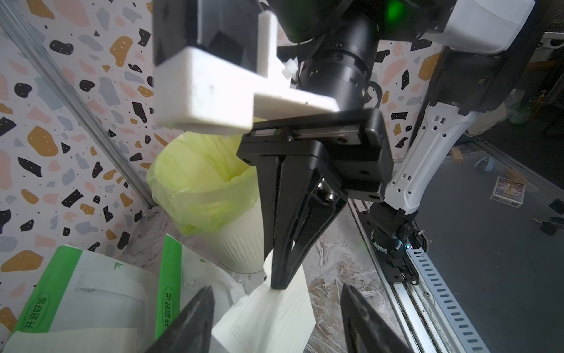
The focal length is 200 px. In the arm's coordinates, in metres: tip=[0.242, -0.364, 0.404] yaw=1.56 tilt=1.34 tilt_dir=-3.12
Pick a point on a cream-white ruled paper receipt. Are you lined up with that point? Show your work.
Cream-white ruled paper receipt: at (269, 322)
Spot straight below the gripper: (292, 334)
Offset right in the image: about -0.013 m
Offset up in the image: about 0.002 m
Image right, in the arm's axes = (cos(yaw), sin(yaw)) = (cos(1.56), sin(1.56)) = (0.011, 1.000)
Image up, in the arm's axes = (-sin(yaw), cos(yaw)) = (-1.000, 0.011)
Move = offset right * image right + offset up * image up = -0.013 * (0.011, 1.000) + 0.002 * (-1.000, 0.011) = (-0.002, -0.013) m
Goal = tip + move = (0.242, -0.364) + (-0.002, -0.013) = (0.240, -0.377) m
Distance to move = sqrt((-0.002)^2 + (-0.013)^2) = 0.013 m
Lined up (within 0.02 m)? 0.013 < 0.02, so yes
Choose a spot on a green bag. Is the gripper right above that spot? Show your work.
Green bag: at (210, 193)
Spot straight below the gripper: (292, 334)
Offset right in the image: about -0.119 m
Offset up in the image: about 0.182 m
Image right, in the arm's axes = (cos(yaw), sin(yaw)) = (cos(1.56), sin(1.56)) = (0.011, 1.000)
Image up, in the arm's axes = (-sin(yaw), cos(yaw)) = (-1.000, 0.011)
Move = offset right * image right + offset up * image up = -0.119 * (0.011, 1.000) + 0.182 * (-1.000, 0.011) = (-0.183, -0.117) m
Goal = tip + move = (0.242, -0.364) + (-0.183, -0.117) = (0.059, -0.481) m
Distance to move = sqrt((-0.183)^2 + (-0.117)^2) = 0.217 m
Lined up (within 0.02 m)? 0.217 >= 0.02, so no
